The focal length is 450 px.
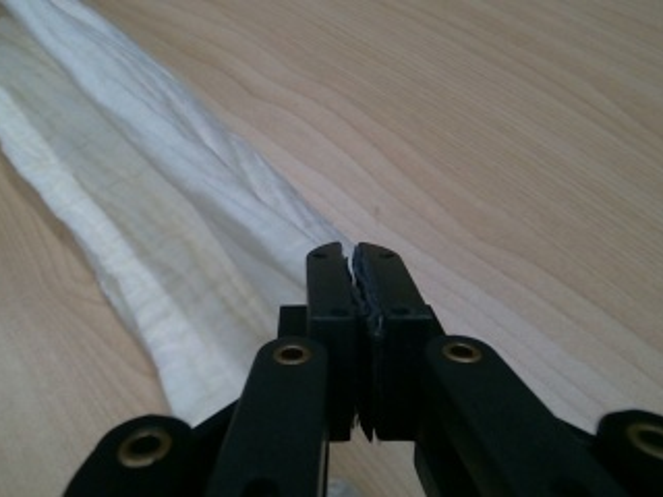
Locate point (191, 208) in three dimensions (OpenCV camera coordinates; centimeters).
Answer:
(-5.9, -1.7, 18.6)

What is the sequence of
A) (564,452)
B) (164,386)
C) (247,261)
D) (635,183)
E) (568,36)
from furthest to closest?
(568,36) → (635,183) → (247,261) → (164,386) → (564,452)

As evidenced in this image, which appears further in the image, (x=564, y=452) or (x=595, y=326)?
(x=595, y=326)

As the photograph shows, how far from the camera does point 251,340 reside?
0.15 m

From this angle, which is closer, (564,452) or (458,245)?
(564,452)

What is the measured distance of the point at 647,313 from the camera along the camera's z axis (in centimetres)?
16.2

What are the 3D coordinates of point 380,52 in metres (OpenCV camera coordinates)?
(0.026, -0.106, 0.245)

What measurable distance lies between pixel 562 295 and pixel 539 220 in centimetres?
3.3

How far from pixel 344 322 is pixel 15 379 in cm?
13.8

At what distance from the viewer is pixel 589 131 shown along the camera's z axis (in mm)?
211

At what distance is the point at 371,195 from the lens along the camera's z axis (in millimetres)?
192

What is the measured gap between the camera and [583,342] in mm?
157

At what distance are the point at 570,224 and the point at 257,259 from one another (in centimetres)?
12.5

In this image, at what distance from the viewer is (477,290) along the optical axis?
167 mm

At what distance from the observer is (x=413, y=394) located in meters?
0.07

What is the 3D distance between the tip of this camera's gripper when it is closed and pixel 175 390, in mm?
69

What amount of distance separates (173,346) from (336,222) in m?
0.08

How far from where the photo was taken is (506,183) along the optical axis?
0.20 metres

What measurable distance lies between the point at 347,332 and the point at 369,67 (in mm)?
198

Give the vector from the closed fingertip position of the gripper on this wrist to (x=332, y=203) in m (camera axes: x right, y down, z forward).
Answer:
(-0.004, -0.025, 0.076)

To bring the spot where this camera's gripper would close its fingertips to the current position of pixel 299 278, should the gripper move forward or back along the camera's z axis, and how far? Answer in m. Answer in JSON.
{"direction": "forward", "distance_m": 0.055}

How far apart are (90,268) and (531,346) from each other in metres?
0.17

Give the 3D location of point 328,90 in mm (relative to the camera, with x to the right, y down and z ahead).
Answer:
(-2, -81, 229)

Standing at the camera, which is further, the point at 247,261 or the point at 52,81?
the point at 52,81

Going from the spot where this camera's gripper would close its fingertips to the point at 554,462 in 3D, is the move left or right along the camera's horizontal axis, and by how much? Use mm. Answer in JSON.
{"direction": "right", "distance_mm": 20}

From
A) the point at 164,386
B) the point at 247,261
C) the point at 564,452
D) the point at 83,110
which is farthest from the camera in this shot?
the point at 83,110

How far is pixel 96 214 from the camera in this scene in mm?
184
